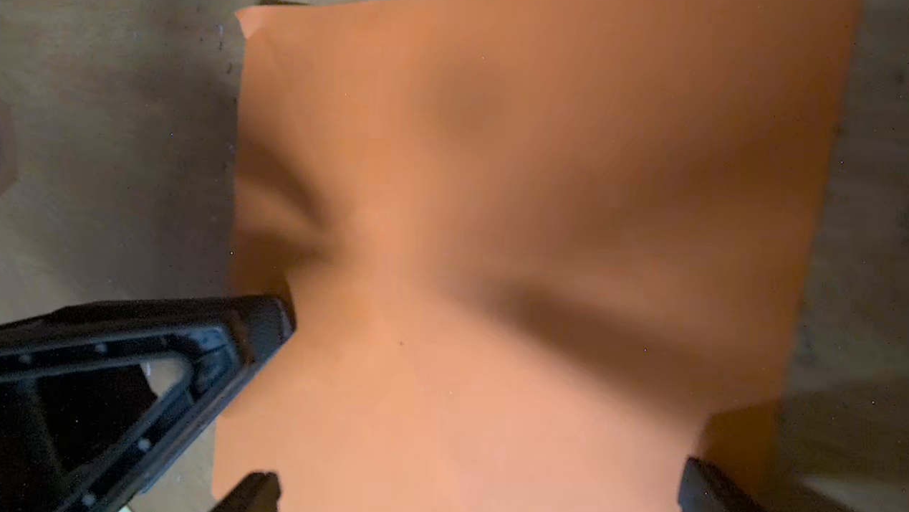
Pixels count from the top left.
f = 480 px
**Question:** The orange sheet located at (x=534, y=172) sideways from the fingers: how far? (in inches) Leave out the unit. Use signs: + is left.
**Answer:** -0.6

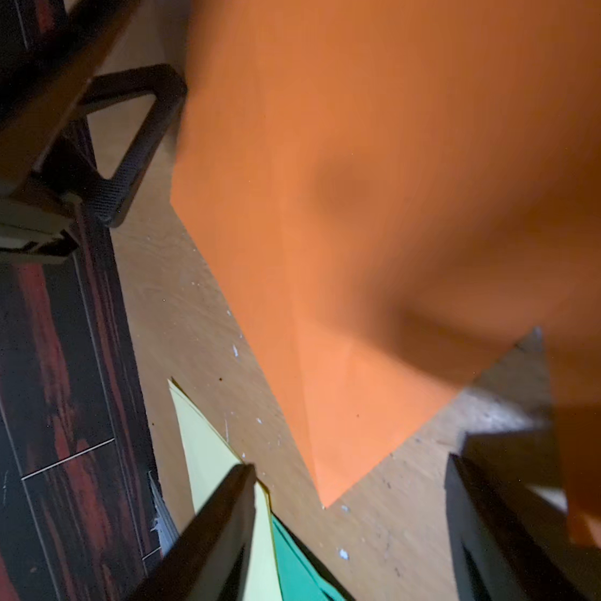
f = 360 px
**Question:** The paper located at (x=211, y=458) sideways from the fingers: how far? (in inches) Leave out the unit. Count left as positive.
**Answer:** 4.2

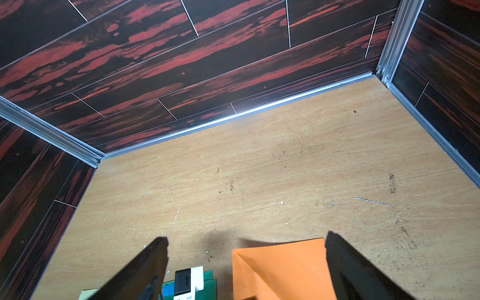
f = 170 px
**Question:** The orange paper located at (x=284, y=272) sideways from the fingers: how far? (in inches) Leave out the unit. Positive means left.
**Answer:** -3.1

